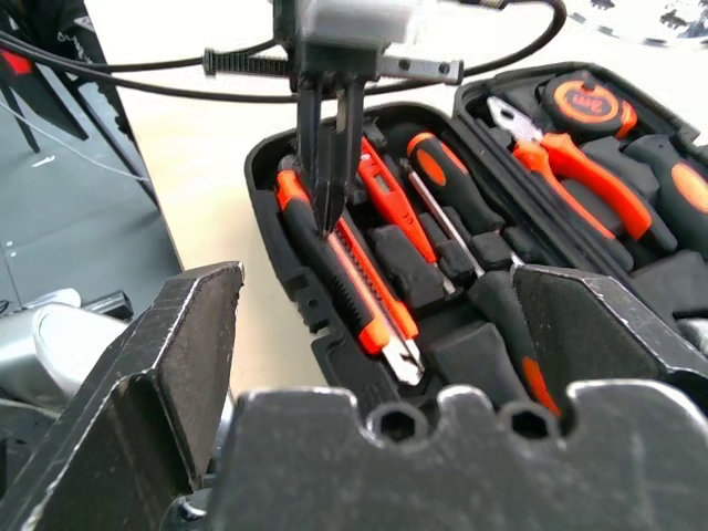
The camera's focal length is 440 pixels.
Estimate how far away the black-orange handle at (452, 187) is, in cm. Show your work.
Physical span ≈ 2.2 cm
Opposite edges: (439, 197), (470, 175)
Span in the image = √((470 − 439)² + (197 − 175)²) = 38 px
Distance from the camera = focal length × physical span / span in the image = 440 × 2.2 / 38 = 25.5 cm
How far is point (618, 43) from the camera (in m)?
0.412
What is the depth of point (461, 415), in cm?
5.1
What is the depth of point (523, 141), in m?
0.282
